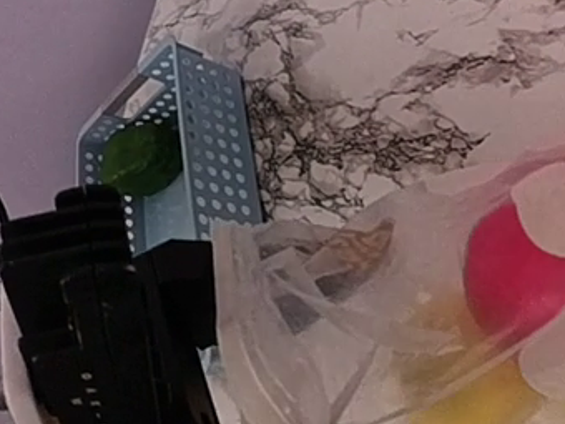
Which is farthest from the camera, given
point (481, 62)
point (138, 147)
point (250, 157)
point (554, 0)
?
point (138, 147)

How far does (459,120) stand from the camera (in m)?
0.361

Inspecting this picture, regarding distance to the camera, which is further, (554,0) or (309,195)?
(309,195)

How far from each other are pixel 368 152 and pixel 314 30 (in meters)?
0.130

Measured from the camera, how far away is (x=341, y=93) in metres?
0.443

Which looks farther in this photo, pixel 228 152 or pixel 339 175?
pixel 228 152

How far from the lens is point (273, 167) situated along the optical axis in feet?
1.609

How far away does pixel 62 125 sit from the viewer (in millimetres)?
751

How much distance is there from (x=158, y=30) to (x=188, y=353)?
594mm

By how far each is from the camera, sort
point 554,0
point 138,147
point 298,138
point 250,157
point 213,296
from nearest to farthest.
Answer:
point 213,296 < point 554,0 < point 298,138 < point 250,157 < point 138,147

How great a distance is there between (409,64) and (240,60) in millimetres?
206

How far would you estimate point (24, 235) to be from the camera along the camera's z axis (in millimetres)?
101

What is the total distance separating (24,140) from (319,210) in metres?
0.480

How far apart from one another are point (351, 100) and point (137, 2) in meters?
0.480

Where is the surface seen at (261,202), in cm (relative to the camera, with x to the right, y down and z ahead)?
(-1.8, -0.9, 49.7)

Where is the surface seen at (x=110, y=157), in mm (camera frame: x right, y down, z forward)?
(-182, -56, 588)

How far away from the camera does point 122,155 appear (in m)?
0.577

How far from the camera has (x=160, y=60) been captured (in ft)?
1.673

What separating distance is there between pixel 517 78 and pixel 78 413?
1.046ft

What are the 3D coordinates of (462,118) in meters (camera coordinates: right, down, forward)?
(0.118, -0.060, 0.360)

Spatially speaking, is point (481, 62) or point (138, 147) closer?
point (481, 62)

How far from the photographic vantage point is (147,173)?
570 millimetres

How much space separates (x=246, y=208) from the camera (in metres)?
0.477
